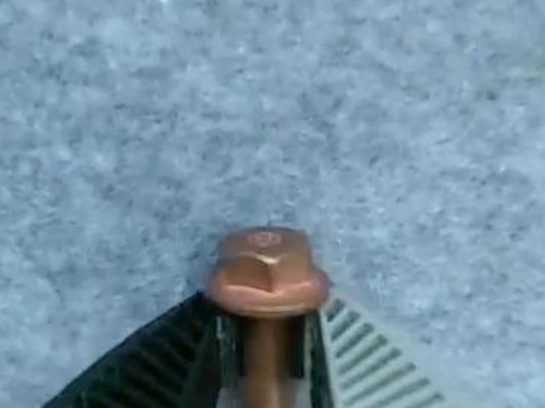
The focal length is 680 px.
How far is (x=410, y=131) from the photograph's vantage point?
117 mm

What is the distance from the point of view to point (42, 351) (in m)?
0.13

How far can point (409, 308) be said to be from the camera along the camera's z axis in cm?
12.6

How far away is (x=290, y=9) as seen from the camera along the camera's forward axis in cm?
11.1

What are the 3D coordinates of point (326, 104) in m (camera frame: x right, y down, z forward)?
(0.009, -0.017, 0.116)

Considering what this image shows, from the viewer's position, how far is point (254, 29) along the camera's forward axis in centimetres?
11.2

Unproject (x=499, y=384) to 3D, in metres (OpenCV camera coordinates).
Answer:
(0.043, 0.035, 0.130)

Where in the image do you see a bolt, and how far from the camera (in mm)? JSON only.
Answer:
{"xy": [266, 275], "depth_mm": 110}

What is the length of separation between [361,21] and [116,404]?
71 mm

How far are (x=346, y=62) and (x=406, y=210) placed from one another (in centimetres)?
2.9

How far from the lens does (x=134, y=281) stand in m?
0.12

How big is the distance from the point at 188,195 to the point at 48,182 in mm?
24

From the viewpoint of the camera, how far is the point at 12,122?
0.380 feet

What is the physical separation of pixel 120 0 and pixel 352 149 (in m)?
0.05

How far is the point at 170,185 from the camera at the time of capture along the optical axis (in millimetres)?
120
